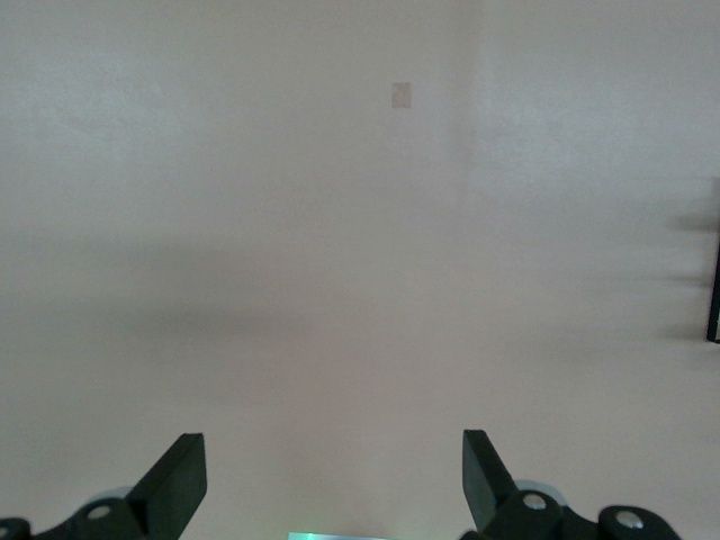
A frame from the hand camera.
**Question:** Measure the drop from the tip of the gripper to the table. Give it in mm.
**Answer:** The drop is 415 millimeters.

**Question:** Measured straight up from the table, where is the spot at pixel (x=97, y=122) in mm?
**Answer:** Its height is 0 millimeters.

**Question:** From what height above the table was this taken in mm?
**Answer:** The camera is at 563 millimeters.

